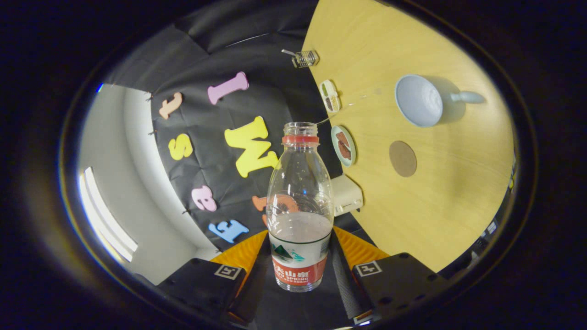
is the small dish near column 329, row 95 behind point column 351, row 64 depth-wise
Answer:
Yes
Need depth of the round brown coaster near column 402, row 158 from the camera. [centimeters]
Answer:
Roughly 29.4 cm.
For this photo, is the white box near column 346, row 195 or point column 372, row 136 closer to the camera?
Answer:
Closer: point column 372, row 136
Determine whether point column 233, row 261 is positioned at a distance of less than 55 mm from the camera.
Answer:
No
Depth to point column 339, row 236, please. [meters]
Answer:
Roughly 0.111 m.
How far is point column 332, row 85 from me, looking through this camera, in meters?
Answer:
Its depth is about 0.456 m.
